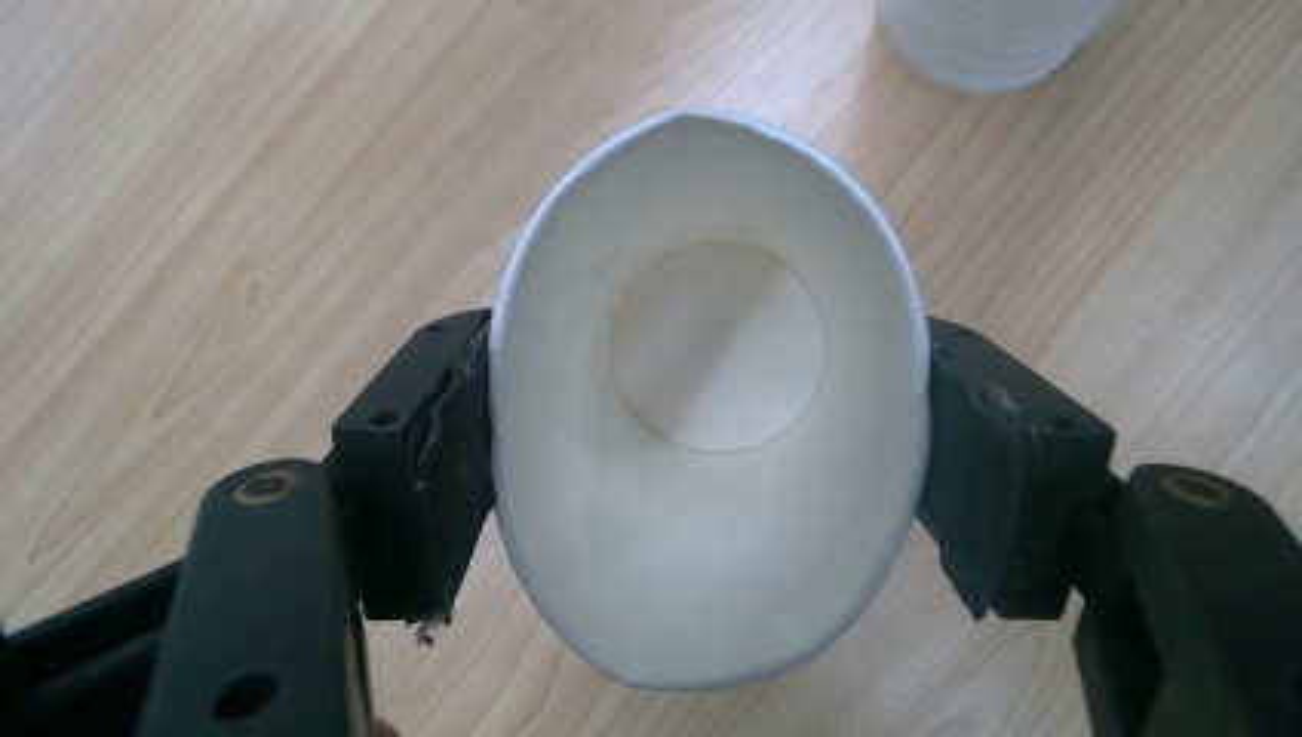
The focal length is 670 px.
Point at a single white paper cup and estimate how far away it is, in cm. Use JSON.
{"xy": [707, 416], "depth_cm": 12.8}
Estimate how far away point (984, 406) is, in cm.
7.9
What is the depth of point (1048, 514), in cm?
7.2
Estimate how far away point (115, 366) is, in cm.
26.6
